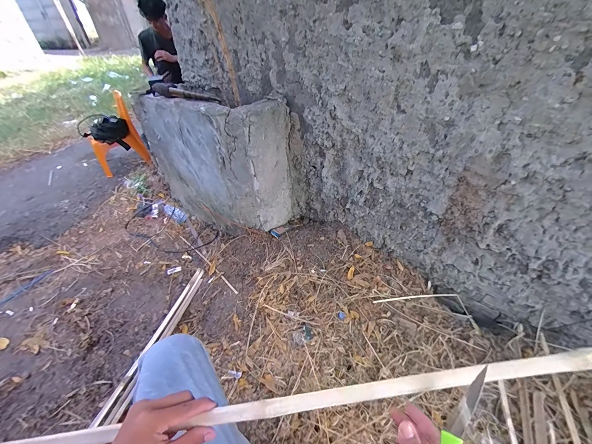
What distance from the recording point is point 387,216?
970 mm

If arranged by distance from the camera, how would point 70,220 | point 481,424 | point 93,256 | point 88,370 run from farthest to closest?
point 70,220 > point 93,256 > point 88,370 > point 481,424

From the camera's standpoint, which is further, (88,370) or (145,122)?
(145,122)

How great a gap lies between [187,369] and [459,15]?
921 mm

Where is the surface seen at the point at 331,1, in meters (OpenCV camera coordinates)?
(0.098, -0.611, 0.711)

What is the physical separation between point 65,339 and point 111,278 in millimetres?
260

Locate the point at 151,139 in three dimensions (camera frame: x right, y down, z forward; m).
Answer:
(-0.688, -0.392, 1.221)

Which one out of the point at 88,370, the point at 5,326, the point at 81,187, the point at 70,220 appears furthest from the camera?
the point at 81,187

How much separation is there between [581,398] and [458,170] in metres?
0.677

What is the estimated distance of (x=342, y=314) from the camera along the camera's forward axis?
0.911 metres

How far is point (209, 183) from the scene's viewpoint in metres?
1.085

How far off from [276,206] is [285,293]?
0.381m

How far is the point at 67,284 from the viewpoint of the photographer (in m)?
1.126

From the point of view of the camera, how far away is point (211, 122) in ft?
2.858

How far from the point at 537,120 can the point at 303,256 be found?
798 millimetres

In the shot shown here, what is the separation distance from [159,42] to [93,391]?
2500mm

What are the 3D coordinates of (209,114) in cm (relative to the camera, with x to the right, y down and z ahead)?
(-29.2, -36.1, 86.4)

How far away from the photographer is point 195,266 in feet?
3.728

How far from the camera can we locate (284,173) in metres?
1.098

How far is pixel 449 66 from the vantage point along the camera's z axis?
0.630 meters

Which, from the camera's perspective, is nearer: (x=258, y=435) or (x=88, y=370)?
(x=258, y=435)

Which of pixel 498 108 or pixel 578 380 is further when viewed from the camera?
pixel 578 380

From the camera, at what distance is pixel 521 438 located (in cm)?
64.9
